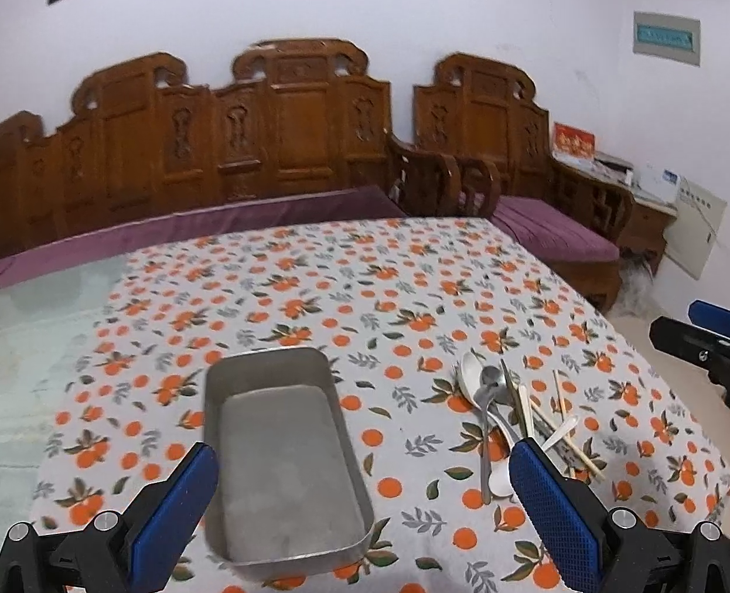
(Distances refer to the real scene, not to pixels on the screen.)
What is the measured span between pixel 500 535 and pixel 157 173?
1477 mm

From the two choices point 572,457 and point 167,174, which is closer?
point 572,457

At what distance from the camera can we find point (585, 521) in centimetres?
6.1

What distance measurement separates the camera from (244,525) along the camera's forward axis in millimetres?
242

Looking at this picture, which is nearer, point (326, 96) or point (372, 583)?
point (372, 583)

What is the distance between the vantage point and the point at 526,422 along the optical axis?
33.8 cm

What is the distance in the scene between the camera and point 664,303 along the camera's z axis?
141.9 cm

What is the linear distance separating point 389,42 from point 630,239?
1346 mm

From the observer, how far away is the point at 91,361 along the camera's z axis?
1.285 feet

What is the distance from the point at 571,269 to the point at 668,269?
0.918 metres

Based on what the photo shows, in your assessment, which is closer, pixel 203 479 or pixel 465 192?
pixel 203 479

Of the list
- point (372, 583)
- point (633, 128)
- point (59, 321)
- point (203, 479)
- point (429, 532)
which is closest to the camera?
point (203, 479)

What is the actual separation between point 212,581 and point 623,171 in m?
2.191

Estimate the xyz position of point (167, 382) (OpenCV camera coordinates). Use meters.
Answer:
(-0.236, 0.097, 0.374)

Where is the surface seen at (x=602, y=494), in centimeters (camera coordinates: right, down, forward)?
(24.4, 19.1, 26.5)

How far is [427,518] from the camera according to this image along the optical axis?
0.258m

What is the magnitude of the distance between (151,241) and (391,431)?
1.024 metres

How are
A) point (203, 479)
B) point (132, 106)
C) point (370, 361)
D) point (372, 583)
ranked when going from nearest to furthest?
point (203, 479) < point (372, 583) < point (370, 361) < point (132, 106)

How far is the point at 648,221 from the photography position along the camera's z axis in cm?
129.0

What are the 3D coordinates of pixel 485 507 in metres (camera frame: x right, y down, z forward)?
(0.109, 0.183, 0.266)

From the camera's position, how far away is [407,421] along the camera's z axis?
35.0 cm

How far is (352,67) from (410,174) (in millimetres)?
549

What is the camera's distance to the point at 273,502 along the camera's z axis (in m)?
0.264
